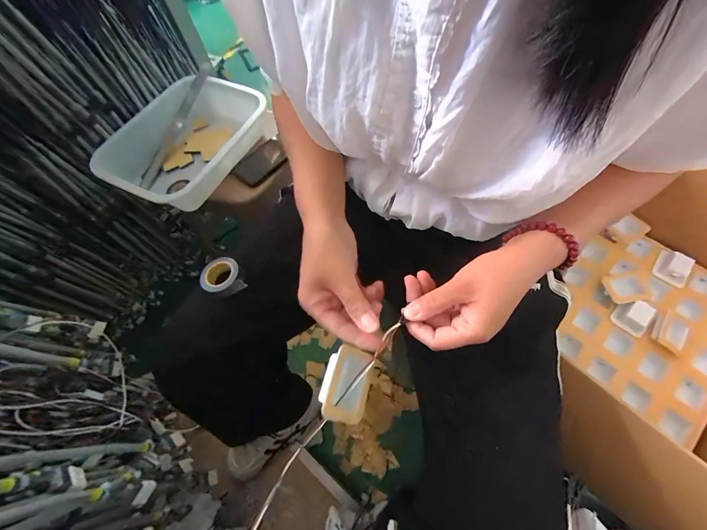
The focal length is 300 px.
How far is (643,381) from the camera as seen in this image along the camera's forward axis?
585 mm

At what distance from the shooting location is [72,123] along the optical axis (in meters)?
0.584

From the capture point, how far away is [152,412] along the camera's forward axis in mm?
586

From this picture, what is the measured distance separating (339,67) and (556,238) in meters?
0.226

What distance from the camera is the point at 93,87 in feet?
1.919

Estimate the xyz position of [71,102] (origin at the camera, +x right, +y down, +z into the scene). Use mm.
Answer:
(-525, -303, 561)

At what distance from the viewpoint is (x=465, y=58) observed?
0.179m

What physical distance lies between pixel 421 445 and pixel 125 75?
108.6 centimetres

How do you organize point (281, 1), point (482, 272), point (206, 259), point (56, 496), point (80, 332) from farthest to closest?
point (206, 259), point (80, 332), point (56, 496), point (482, 272), point (281, 1)

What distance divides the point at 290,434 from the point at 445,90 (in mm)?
722

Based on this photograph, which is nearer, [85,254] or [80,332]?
[80,332]

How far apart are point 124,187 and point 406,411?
88.9 cm

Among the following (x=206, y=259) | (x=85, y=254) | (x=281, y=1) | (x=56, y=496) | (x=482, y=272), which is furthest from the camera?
(x=206, y=259)

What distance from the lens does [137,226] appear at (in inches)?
30.33

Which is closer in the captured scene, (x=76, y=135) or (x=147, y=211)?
(x=76, y=135)

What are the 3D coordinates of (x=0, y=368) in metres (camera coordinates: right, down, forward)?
(-0.434, 0.128, 0.372)

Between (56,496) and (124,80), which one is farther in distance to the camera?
(124,80)

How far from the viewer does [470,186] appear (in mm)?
260

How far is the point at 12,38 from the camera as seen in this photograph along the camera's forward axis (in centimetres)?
44.8

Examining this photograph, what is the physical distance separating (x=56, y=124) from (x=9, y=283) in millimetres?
302

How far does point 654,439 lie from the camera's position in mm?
399

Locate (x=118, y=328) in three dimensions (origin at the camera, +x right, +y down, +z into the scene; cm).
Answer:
(-63.2, 17.2, 81.3)

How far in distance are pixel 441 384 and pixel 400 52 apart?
71.5 cm
